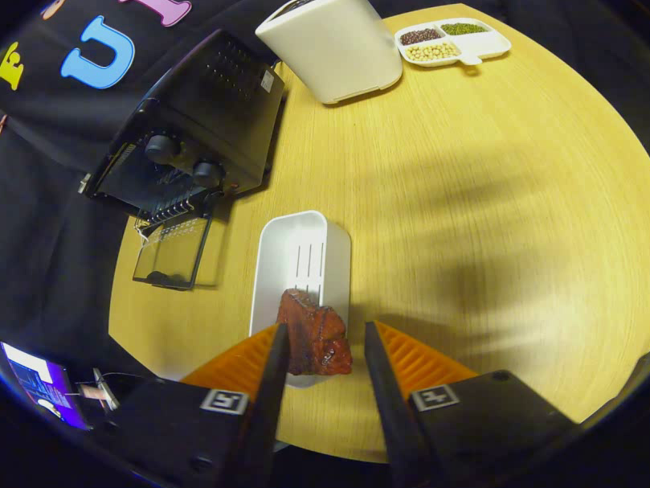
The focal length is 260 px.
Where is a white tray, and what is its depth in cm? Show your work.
Location: (302, 244)
Edges: (255, 272), (349, 274)
Size in the image = √((349 − 255)² + (274 − 272)²) = 94 px
Physical size ≈ 8.0 cm
Distance = focal length × physical size ÷ size in the image = 260 × 8.0 ÷ 94 = 22.1 cm
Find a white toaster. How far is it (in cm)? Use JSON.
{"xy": [327, 34], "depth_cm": 19.4}
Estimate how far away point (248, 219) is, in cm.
32.3
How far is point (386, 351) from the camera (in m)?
0.105
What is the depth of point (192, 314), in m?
0.320
